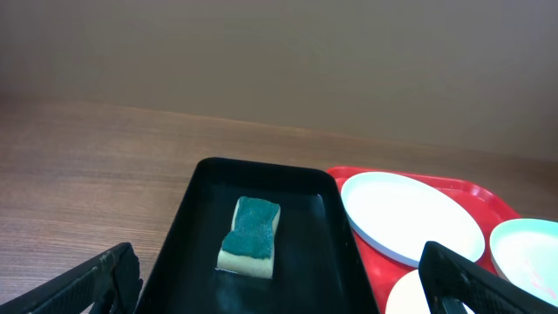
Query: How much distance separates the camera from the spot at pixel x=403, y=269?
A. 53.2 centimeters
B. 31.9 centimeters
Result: B
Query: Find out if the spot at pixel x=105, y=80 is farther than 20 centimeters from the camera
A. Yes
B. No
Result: A
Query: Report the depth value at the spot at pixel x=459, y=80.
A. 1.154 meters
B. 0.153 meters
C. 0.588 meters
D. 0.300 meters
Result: C
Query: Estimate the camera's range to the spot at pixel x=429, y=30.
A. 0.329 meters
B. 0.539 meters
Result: B
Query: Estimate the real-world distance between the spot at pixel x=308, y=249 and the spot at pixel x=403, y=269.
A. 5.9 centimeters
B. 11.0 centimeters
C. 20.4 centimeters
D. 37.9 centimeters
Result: B
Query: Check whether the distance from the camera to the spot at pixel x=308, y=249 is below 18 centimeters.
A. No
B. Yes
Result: A
